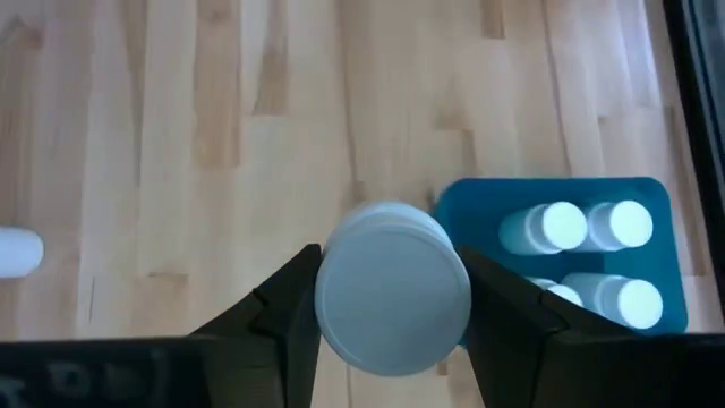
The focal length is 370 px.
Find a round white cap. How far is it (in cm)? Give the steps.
Pixel: (393, 285)
Endpoints: (315, 300), (470, 300)
Size in pixels = 470 - 315 = 155 px
Actual size: about 3.5 cm
Depth = focal length * actual size / size in pixels = 370 * 3.5 / 155 = 8.4 cm
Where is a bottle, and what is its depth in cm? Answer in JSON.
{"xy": [542, 230], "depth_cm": 27.8}
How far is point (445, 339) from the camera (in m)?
0.083
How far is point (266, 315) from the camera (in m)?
0.066
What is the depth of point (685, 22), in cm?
38.6
